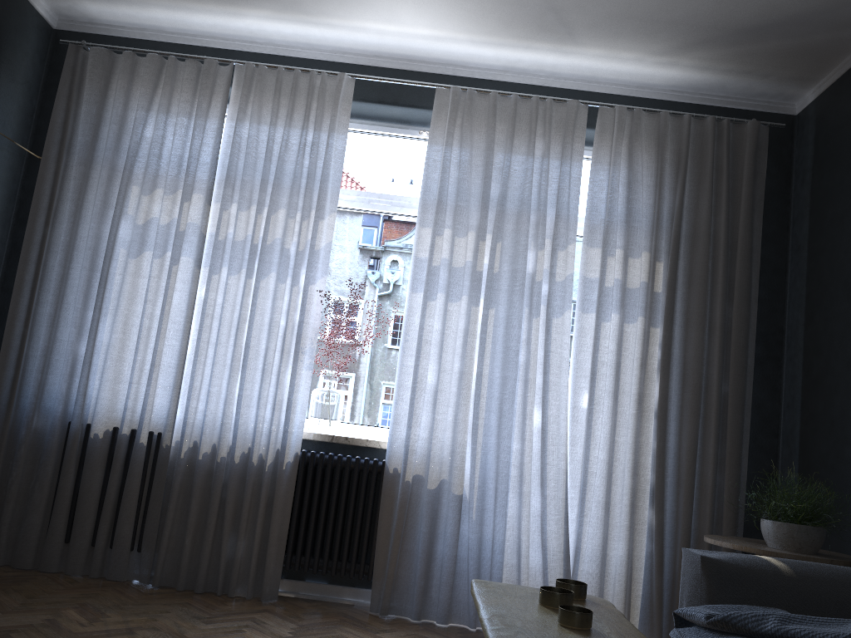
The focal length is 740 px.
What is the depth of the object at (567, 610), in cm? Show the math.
Edge pixels: (539, 595), (586, 595)
Actual size ~ 9.9 cm
Size in the image = 586 - 539 = 47 px
Distance = focal length * actual size / size in the image = 740 * 9.9 / 47 = 155.9 cm
